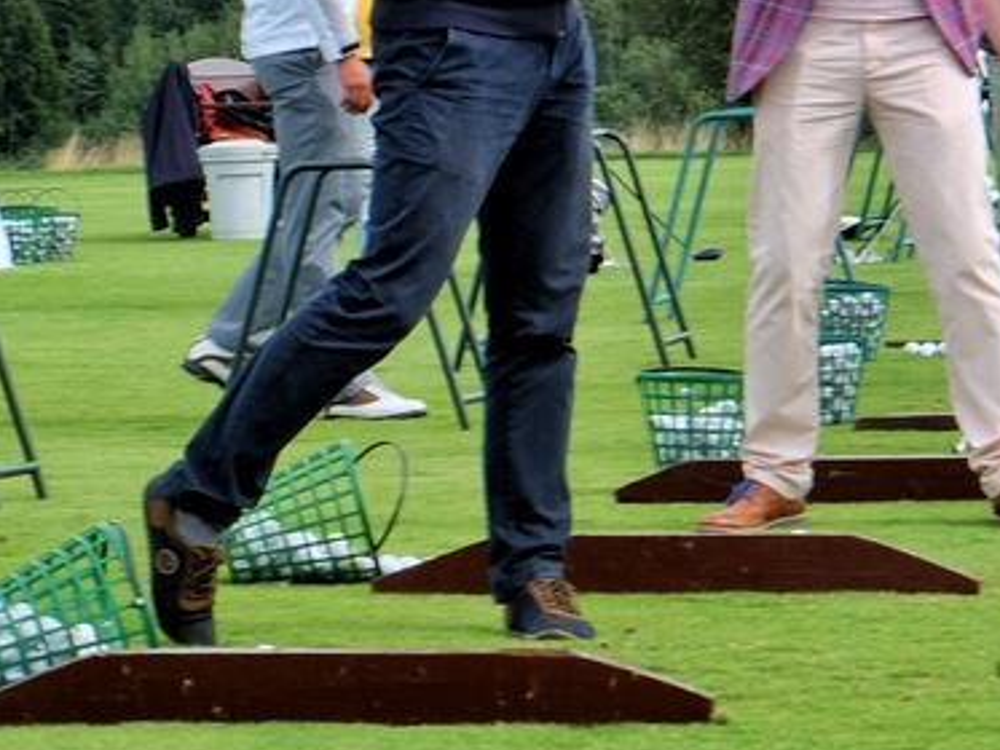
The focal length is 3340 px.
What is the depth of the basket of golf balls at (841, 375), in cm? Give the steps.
Edge pixels: (841, 340), (841, 425)
Real span ≈ 28.5 cm
Span in pixels = 425 - 340 = 85 px
Distance from the camera = focal length · real span / span in pixels = 3340 · 28.5 / 85 = 1119.9 cm
